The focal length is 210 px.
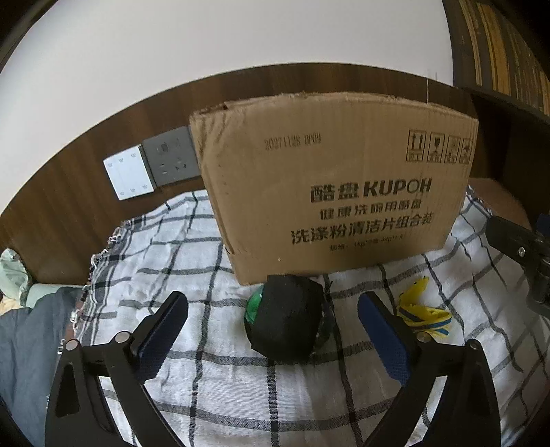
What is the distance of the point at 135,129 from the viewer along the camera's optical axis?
0.843ft

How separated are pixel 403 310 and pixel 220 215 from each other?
0.16 m

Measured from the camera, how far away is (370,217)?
14.9cm

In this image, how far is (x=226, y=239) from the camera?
0.16 m

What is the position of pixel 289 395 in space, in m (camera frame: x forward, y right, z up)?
(0.115, 0.012, -0.113)

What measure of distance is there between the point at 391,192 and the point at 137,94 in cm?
39.9

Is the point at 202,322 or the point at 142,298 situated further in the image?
the point at 142,298

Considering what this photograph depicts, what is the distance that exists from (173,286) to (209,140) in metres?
0.15

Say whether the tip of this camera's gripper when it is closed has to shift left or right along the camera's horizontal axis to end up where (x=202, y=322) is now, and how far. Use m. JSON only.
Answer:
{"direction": "left", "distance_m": 0.058}

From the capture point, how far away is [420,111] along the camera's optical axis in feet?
0.32

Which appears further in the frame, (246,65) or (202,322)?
(246,65)

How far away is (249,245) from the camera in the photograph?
16.0cm

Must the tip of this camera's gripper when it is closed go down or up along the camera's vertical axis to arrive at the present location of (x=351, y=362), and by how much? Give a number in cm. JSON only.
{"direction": "down", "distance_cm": 6.0}

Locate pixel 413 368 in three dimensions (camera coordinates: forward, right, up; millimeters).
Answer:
(50, 49, -47)

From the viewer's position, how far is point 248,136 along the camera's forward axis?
0.11 meters

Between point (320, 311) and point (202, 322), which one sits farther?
point (202, 322)

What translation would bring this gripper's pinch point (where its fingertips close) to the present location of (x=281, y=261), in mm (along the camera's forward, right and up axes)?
(42, 8, 12)

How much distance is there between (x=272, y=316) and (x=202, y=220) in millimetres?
208

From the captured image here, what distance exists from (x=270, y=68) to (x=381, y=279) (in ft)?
0.96

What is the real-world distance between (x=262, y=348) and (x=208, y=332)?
0.06m

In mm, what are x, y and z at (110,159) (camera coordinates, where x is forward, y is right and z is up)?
(271, -280, 128)

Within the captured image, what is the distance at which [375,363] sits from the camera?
0.398 feet

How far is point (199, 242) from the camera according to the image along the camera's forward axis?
0.25m

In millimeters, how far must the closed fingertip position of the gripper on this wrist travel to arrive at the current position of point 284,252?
42

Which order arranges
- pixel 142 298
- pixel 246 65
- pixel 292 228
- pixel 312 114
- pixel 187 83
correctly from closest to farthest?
pixel 312 114 < pixel 292 228 < pixel 142 298 < pixel 187 83 < pixel 246 65

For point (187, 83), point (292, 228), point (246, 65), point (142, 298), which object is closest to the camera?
point (292, 228)

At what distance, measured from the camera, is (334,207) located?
0.14 metres
